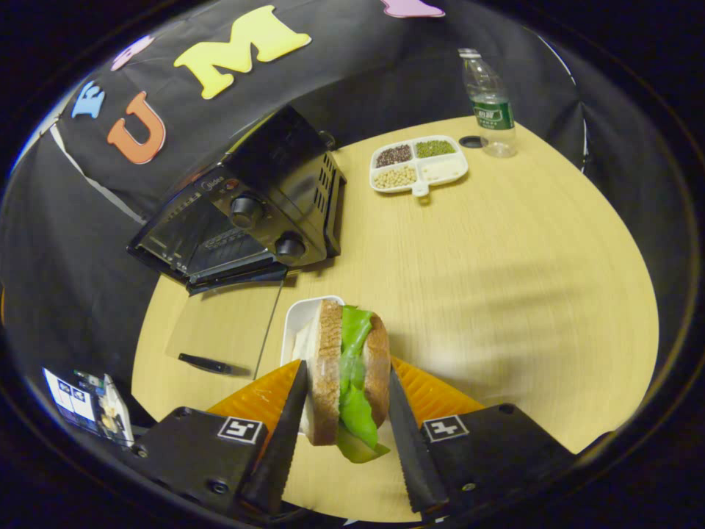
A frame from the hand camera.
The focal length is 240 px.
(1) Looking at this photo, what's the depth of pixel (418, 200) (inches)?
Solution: approximately 11.6 in
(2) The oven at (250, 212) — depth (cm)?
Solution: approximately 20.3 cm
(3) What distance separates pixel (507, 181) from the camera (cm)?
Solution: approximately 24.3 cm
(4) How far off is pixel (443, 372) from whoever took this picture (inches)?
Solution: approximately 6.8 in
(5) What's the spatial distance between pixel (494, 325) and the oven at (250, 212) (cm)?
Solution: approximately 25.3 cm
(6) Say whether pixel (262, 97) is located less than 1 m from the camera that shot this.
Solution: yes
